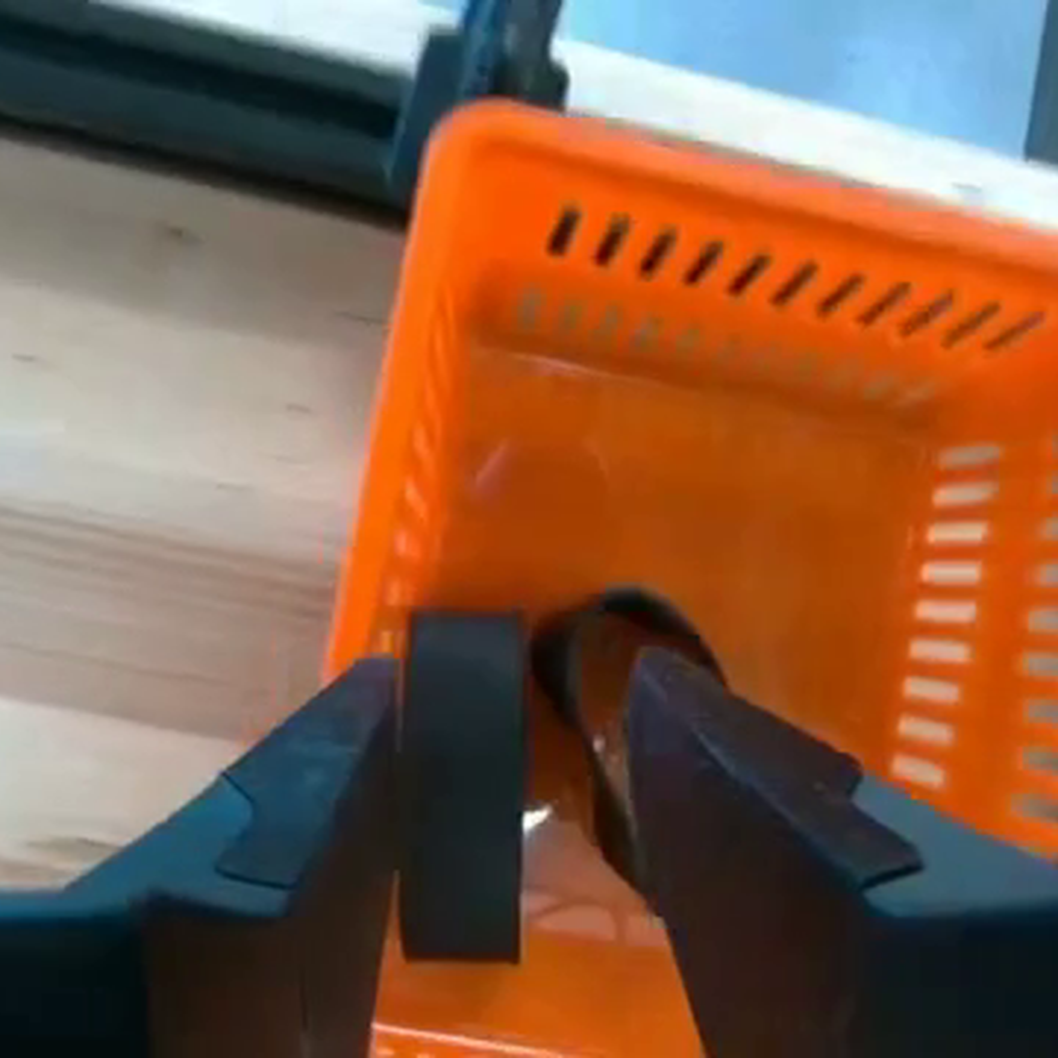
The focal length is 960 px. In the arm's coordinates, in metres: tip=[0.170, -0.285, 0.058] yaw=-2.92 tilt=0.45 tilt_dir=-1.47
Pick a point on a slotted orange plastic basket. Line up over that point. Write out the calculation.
Slotted orange plastic basket: pixel (1006, 504)
Spot straight below the gripper: (510, 683)
Error right in the picture ≈ 0.087 m
Error up in the picture ≈ 0.028 m
Picture right, in the arm's axes = (cos(yaw), sin(yaw)) = (cos(-2.92), sin(-2.92)) = (-0.976, -0.220)
Picture up, in the arm's axes = (-sin(yaw), cos(yaw)) = (0.220, -0.976)
Move = error right × picture right + error up × picture up = 0.087 × (-0.976, -0.220) + 0.028 × (0.220, -0.976) = (-0.079, -0.046) m
Target = tip + move = (0.170, -0.285) + (-0.079, -0.046) = (0.091, -0.331) m
Length of the move = √((-0.079)² + (-0.046)²) = 0.091 m
Lined up already (within 0.02 m)? 0.091 ≥ 0.02, so no
